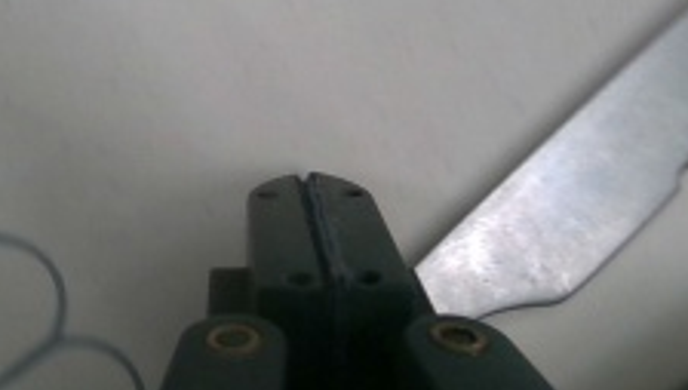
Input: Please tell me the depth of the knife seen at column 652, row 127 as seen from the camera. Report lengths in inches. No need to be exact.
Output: 5 in
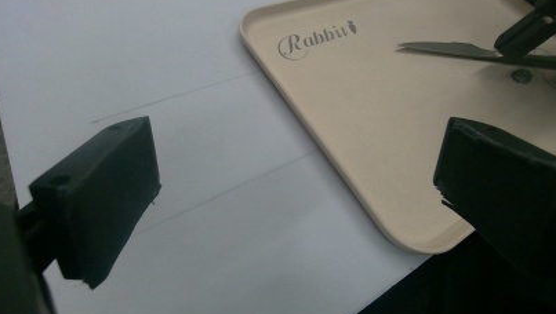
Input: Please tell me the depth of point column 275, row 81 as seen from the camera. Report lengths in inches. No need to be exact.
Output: 10 in
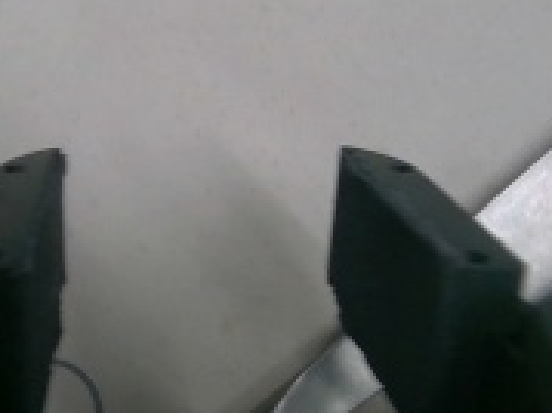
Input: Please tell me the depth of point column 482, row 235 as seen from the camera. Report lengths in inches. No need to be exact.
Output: 3 in
